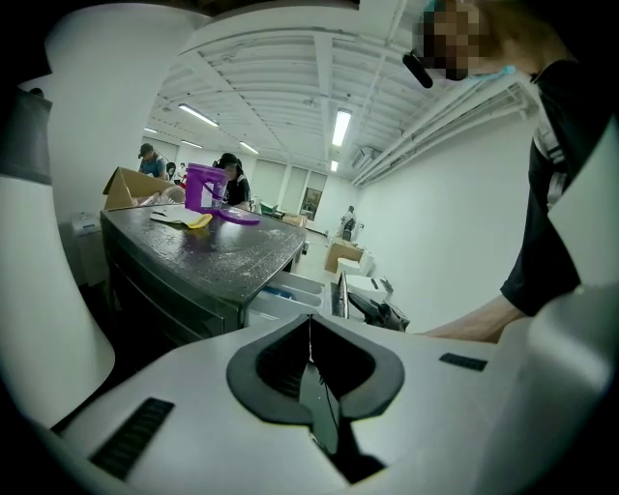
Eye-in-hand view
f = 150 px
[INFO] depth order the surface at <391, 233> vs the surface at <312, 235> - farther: the surface at <312, 235>
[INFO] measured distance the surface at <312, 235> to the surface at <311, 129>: 2.99 metres
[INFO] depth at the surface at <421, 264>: 1.41 metres
